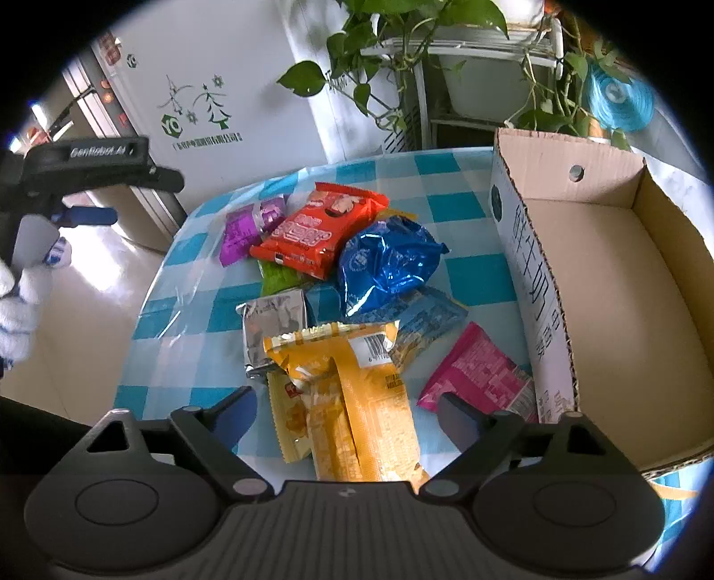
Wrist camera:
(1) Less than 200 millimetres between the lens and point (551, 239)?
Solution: no
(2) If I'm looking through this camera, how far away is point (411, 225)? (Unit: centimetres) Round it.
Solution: It's roughly 25 centimetres from the lens.
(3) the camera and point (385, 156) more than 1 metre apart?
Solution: no
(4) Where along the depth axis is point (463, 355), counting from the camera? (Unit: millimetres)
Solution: I'd estimate 213 millimetres.
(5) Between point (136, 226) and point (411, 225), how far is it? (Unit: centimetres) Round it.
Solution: ~97 centimetres
